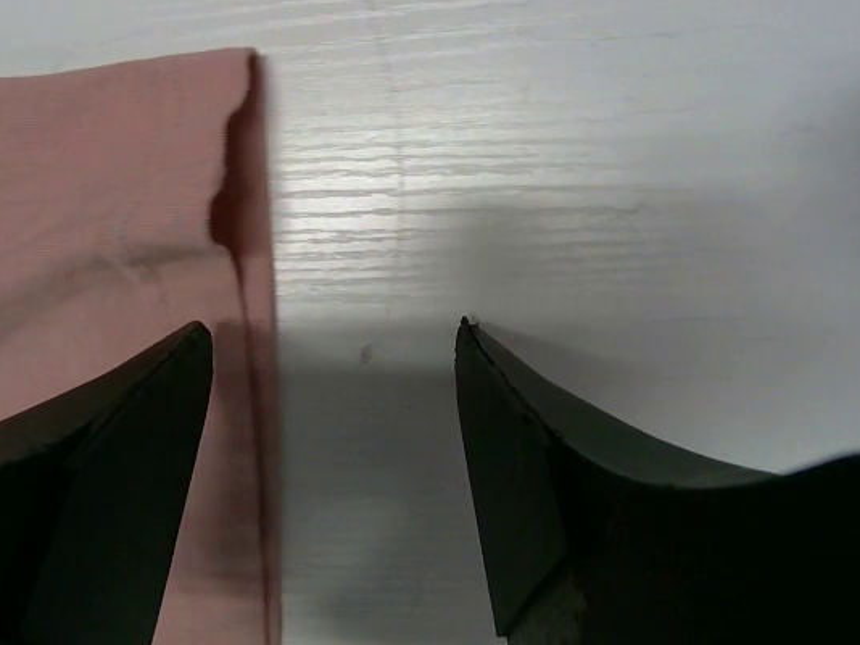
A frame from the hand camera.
Is the arm lined up on the pink cloth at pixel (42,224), give or take 5 centimetres?
Answer: No.
How far must the jaws travel forward to reach the level of the pink cloth? A rough figure will do. Write numbers in words.
Answer: Three centimetres.
